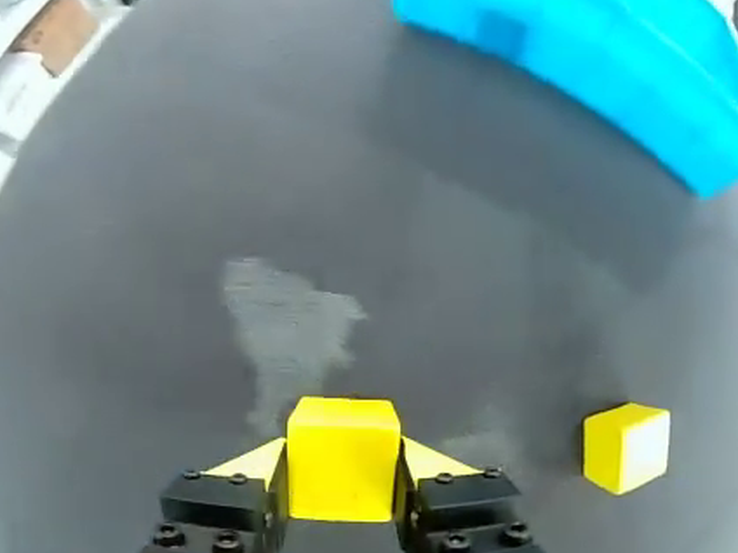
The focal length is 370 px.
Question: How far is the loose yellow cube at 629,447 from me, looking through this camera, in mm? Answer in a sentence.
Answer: The camera is 106 millimeters from the loose yellow cube at 629,447.

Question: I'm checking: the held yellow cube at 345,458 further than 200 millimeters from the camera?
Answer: no

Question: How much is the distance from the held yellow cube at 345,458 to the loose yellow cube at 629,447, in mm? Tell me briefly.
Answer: Roughly 112 millimeters in a straight line.

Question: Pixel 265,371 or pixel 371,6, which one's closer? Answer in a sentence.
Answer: The closer one is pixel 265,371.

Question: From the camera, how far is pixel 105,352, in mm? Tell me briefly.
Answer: 142 millimeters from the camera.

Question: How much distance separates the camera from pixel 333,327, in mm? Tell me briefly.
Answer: Estimated at 146 millimeters.

